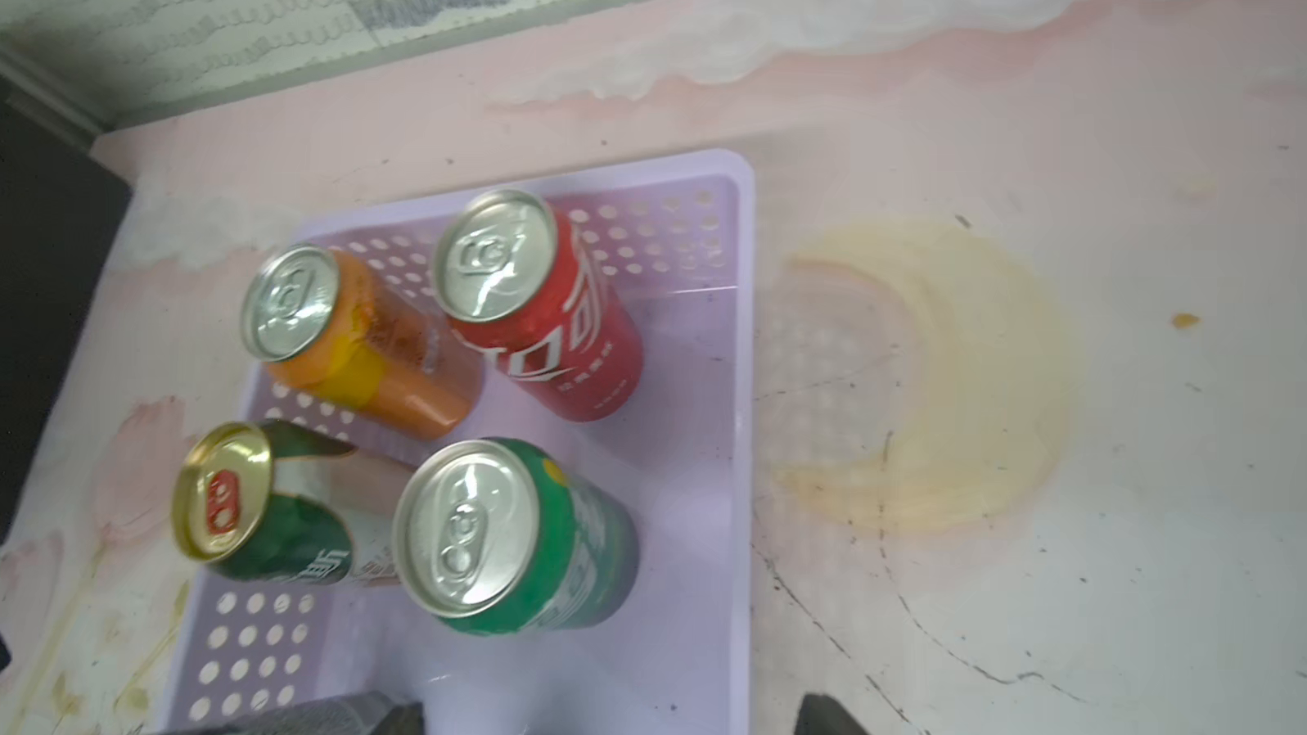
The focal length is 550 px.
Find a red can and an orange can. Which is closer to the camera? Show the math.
Red can: at (529, 302), depth: about 20.4 cm
Orange can: at (349, 343), depth: about 24.2 cm
Depths: 20.4 < 24.2
Answer: red can
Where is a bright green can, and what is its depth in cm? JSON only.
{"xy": [513, 538], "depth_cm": 17.8}
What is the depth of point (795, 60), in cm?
33.3
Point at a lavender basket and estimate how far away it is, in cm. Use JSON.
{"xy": [633, 687], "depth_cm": 26.1}
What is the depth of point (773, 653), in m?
0.25
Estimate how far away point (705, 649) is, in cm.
25.5
